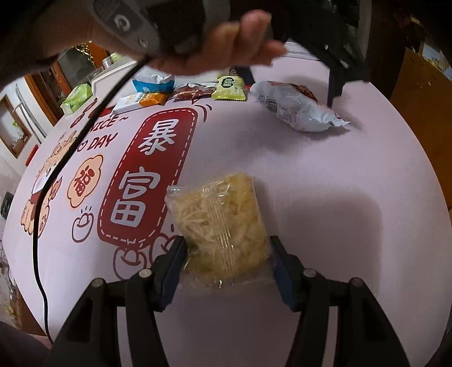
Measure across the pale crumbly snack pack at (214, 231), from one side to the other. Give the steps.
Physical size ~ 5.1 cm
Edge pixels: (185, 239), (262, 219)
Size in the image = sqrt((262 - 185)**2 + (239 - 219)**2) = 80 px
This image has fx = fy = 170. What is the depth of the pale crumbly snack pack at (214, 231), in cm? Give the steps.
Depth = focal length * physical size / size in the image = 170 * 5.1 / 80 = 10.8 cm
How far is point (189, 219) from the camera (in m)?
0.108
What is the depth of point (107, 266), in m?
0.126
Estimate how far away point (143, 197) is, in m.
0.161
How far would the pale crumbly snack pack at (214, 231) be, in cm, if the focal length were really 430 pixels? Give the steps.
Depth = focal length * physical size / size in the image = 430 * 5.1 / 80 = 27.4 cm
